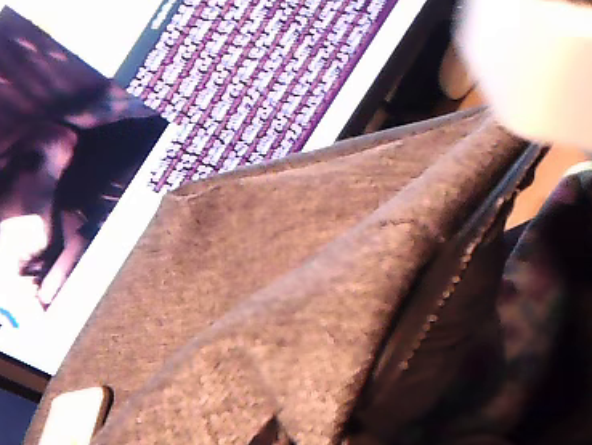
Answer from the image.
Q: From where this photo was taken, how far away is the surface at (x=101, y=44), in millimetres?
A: 512 mm.
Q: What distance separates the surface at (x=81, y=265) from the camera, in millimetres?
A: 537 mm.
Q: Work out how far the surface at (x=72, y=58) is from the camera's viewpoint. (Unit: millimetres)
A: 506 mm.
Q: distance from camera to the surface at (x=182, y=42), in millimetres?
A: 534 mm.
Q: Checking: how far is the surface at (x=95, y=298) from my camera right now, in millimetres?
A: 546 mm.
